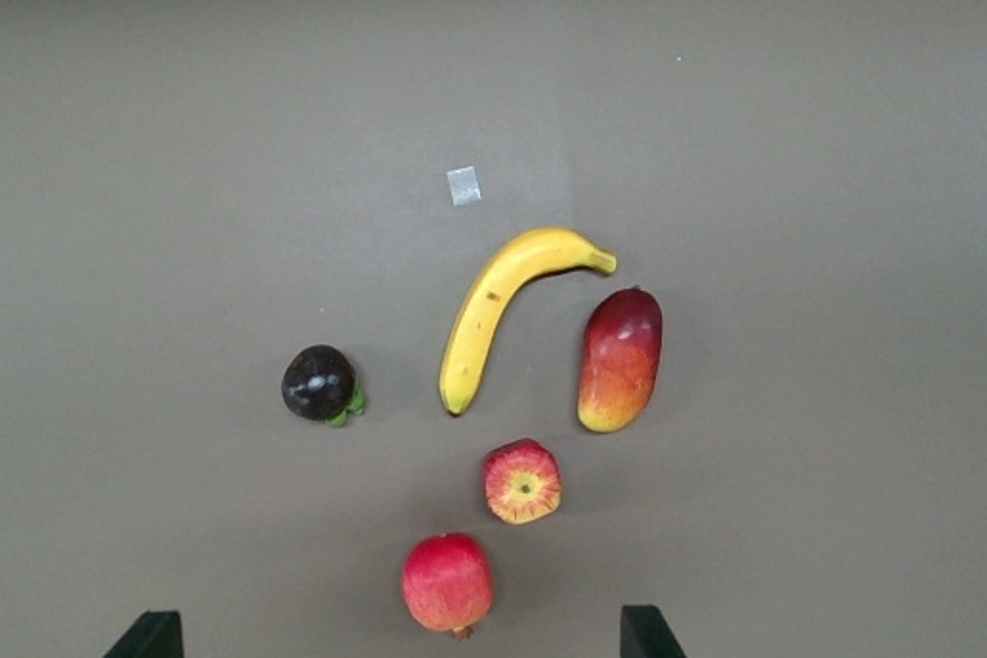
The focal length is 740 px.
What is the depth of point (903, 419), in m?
0.651
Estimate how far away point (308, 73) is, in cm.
63.9
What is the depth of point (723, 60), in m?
0.637
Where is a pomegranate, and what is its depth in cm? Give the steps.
Location: (444, 584)
Endpoints: (447, 534), (447, 632)
Size in pixels = 632 − 534 = 98 px
Physical size ≈ 7.9 cm
Distance = focal length × physical size / size in pixels = 740 × 7.9 / 98 = 59.7 cm
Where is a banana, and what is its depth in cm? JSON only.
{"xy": [538, 251], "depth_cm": 61.4}
